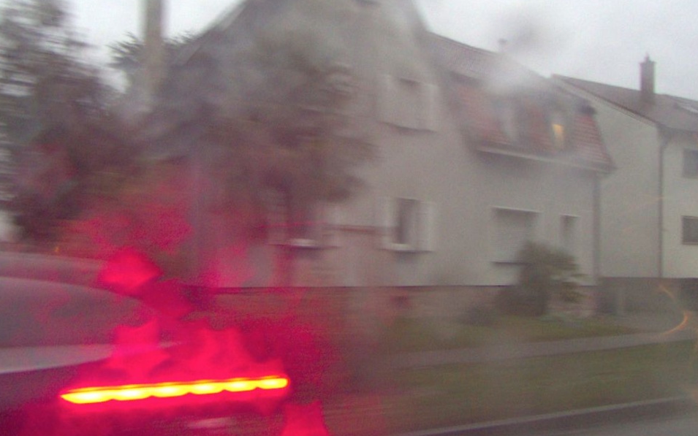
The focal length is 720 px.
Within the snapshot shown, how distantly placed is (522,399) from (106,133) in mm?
9683

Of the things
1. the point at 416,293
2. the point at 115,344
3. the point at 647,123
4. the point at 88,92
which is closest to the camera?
the point at 115,344

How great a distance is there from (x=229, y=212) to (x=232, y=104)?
2224mm

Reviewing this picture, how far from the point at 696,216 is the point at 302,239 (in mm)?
23974

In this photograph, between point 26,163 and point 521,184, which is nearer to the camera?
point 26,163

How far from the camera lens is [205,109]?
14716mm

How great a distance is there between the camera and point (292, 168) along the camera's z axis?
12273 mm

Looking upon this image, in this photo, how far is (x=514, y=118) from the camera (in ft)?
70.7

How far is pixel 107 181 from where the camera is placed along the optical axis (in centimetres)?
1185

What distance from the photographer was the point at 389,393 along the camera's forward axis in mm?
7665

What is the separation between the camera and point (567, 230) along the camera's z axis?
23.3 metres

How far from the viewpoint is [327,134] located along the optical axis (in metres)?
12.5

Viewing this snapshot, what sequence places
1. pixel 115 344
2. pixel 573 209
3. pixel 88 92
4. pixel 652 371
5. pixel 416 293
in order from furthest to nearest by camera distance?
1. pixel 573 209
2. pixel 416 293
3. pixel 88 92
4. pixel 652 371
5. pixel 115 344

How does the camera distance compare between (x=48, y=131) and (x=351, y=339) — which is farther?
(x=48, y=131)

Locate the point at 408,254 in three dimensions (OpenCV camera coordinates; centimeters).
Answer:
(143, 88, 1806)

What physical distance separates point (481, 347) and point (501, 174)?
29.0ft

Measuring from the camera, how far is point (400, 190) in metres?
17.9

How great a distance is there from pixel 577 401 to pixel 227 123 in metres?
8.10

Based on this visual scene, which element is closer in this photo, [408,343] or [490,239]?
[408,343]

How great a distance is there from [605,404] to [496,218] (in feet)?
42.3

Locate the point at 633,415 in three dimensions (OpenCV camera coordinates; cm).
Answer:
(309, 210, 820)

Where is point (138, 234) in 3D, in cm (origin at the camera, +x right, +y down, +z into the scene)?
(-360, 27, 1201)

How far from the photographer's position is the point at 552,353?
1137 centimetres
